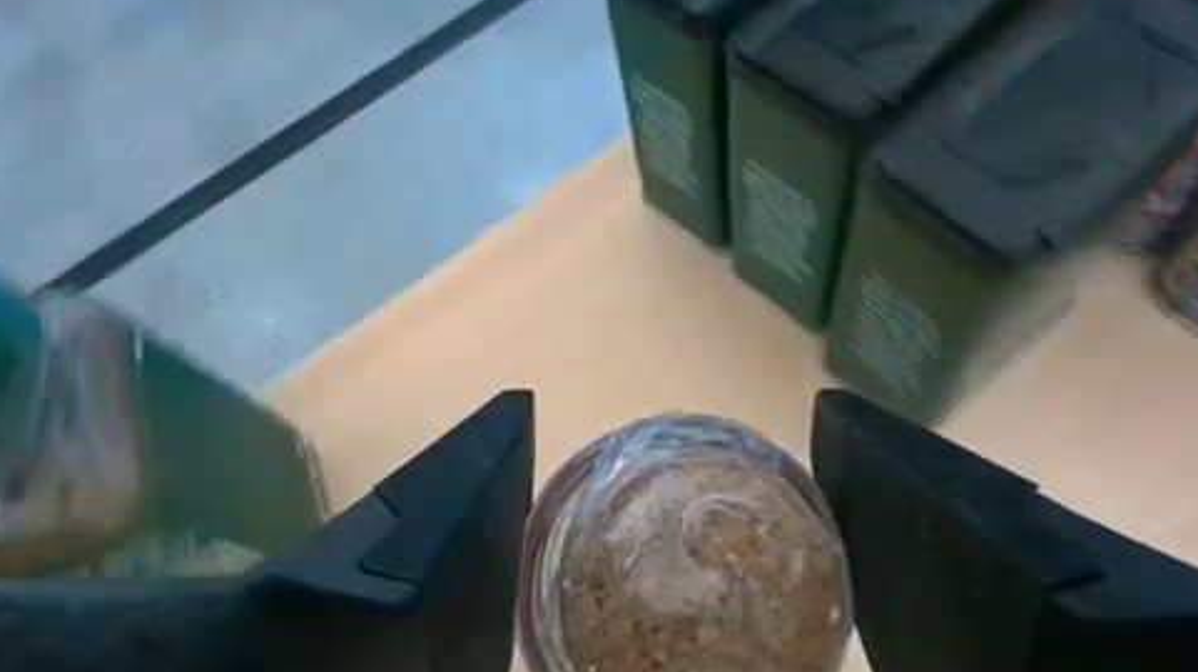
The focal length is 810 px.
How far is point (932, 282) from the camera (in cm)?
12.9
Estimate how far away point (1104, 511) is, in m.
0.17
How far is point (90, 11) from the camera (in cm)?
180.2
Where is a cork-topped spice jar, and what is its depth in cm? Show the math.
Pixel: (686, 613)
Opposite edges: (521, 576), (848, 576)
Apparent size = 848 − 521 = 327 px
Physical size ≈ 3.5 cm
Distance from the camera = focal length × physical size / apparent size = 810 × 3.5 / 327 = 8.7 cm
